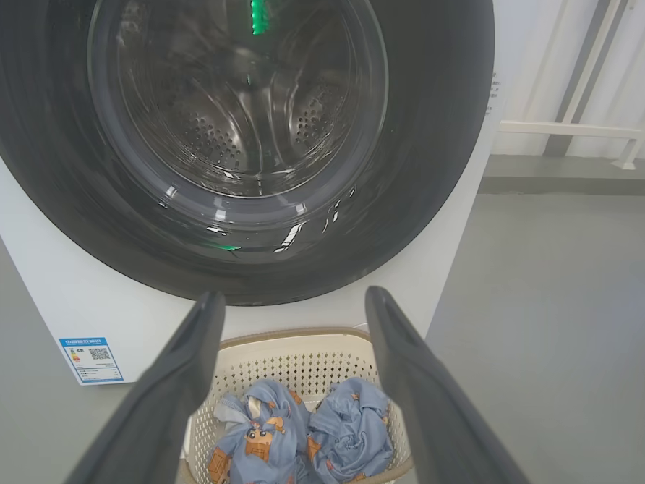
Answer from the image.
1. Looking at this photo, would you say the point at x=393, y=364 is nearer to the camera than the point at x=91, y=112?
yes
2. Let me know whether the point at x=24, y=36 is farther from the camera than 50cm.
no
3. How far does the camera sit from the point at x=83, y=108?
33.4cm
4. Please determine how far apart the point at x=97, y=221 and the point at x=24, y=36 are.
18.0cm
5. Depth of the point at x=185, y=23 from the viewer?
34.6cm
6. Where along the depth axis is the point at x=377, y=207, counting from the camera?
42.3cm
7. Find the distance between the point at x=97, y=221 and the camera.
37.4cm
